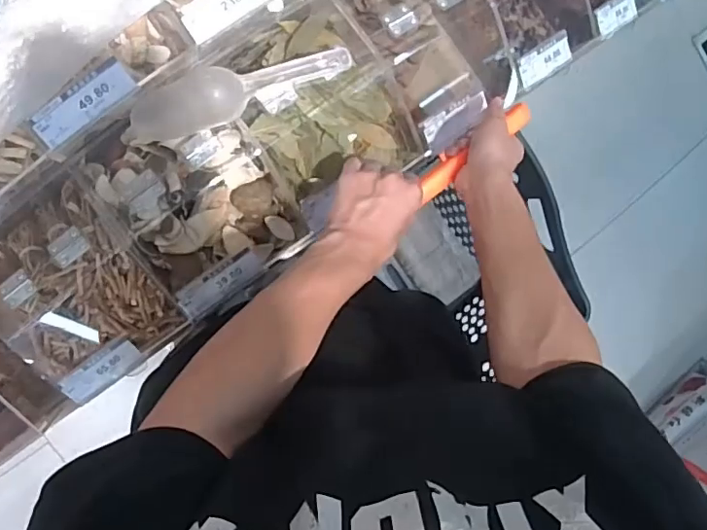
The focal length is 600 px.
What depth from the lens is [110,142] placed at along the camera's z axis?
1.930ft

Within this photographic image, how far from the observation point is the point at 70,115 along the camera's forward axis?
49.0 centimetres

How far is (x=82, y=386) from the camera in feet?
2.030

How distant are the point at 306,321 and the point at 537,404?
0.595 ft

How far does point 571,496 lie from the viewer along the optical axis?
0.301m

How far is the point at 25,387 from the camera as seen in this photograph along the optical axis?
0.653 meters

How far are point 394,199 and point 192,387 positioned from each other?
281mm

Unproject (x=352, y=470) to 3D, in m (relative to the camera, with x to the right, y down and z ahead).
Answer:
(0.002, 0.111, 0.315)

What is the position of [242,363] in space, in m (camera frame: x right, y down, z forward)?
(-0.070, 0.061, 0.368)

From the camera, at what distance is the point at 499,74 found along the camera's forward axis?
32.89 inches

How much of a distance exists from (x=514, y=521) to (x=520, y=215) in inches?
12.19

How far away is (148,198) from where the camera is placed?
1.943ft

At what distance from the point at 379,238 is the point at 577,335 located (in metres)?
0.201

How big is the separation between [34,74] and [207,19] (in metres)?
0.167

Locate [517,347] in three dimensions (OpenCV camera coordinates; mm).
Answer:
(129, 59, 450)

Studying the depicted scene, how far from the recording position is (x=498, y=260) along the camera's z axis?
51.5 cm

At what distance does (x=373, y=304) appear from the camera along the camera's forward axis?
0.599m
